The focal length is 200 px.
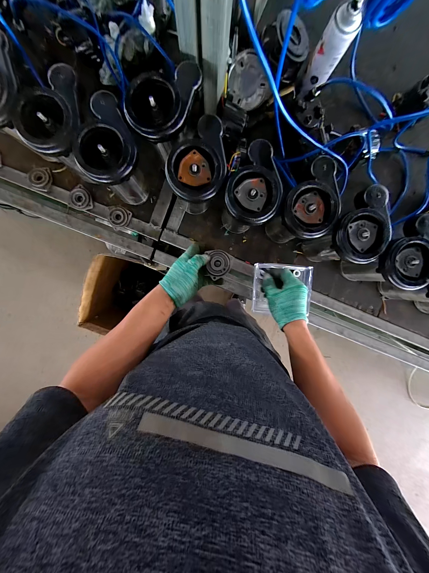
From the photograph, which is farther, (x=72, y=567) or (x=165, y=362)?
(x=165, y=362)

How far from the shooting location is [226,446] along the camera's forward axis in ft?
0.61

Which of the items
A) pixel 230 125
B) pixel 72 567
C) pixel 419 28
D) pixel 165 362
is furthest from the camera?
pixel 419 28

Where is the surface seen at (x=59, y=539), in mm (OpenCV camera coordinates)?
(-106, 172, 133)

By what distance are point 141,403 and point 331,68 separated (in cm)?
79.6

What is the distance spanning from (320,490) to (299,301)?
0.898 ft

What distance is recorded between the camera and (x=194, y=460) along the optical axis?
6.75 inches

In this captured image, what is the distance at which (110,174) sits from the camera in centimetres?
40.8

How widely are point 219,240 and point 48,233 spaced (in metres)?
1.58

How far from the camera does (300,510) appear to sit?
0.16 m

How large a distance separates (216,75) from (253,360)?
560mm

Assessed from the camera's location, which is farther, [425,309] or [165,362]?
[425,309]

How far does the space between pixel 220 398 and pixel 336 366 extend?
1697 millimetres

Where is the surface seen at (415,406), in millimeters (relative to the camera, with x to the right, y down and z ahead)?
(1526, 907, 1483)

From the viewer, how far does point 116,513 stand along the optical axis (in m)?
0.14

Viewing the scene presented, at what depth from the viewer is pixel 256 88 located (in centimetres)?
51.0

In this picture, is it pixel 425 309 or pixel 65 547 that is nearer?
pixel 65 547

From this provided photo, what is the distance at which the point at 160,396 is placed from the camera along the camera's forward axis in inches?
8.76

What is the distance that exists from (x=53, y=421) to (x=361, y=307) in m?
0.77

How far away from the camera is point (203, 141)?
0.40 metres

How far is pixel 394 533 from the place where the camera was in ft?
0.64

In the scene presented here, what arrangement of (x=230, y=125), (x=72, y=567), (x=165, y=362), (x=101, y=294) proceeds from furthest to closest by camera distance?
1. (x=101, y=294)
2. (x=230, y=125)
3. (x=165, y=362)
4. (x=72, y=567)

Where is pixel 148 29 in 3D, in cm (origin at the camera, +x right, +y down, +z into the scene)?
(-15.6, -61.2, 46.6)
